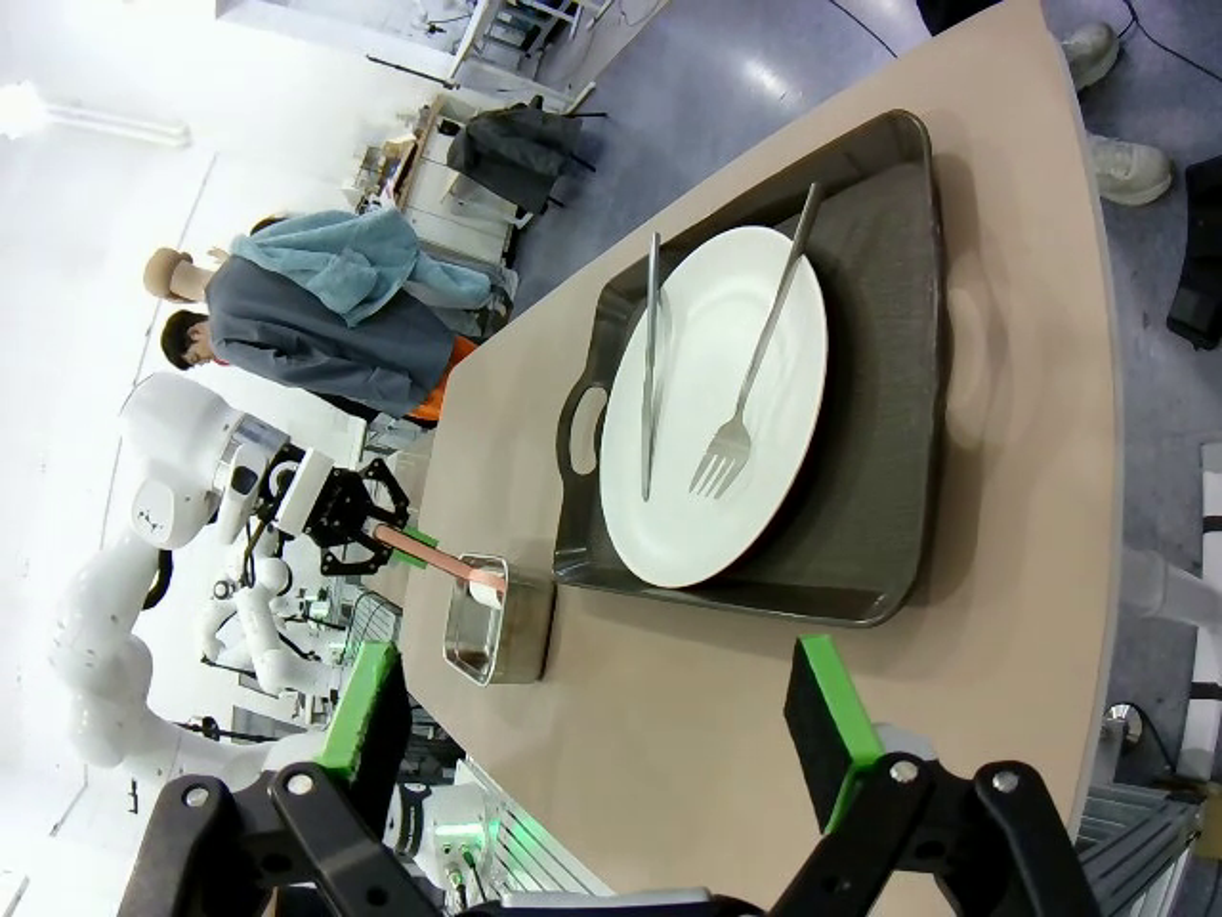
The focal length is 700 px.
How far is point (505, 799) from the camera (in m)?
1.005
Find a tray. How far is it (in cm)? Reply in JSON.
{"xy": [837, 554], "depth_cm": 35.9}
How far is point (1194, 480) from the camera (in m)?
0.790
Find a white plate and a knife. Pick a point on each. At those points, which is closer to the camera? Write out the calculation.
White plate: at (676, 539), depth ≈ 46.7 cm
Knife: at (655, 243), depth ≈ 54.9 cm
Compare the depths: 46.7 < 54.9
Closer to the camera: white plate
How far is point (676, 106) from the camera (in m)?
2.669
